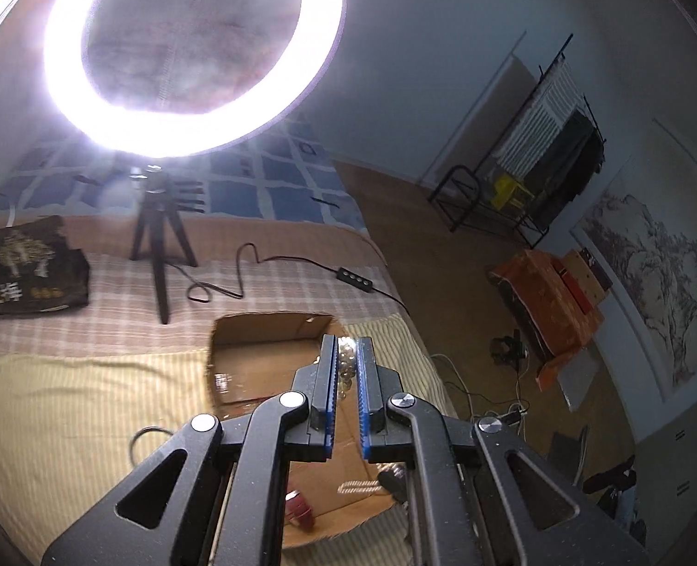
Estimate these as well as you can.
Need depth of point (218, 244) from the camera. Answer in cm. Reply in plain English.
In camera coordinates, point (218, 244) has a depth of 44.0 cm.
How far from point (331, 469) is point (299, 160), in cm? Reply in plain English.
Going straight from point (299, 160) to point (331, 469) covers 80.1 cm.
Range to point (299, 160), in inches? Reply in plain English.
Relative to the camera, point (299, 160) sits at a depth of 31.7 in.
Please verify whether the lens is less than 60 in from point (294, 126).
yes
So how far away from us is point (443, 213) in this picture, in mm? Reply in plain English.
The camera is separated from point (443, 213) by 1921 mm.
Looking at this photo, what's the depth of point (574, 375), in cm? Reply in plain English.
Looking through the camera, point (574, 375) is about 136.3 cm away.
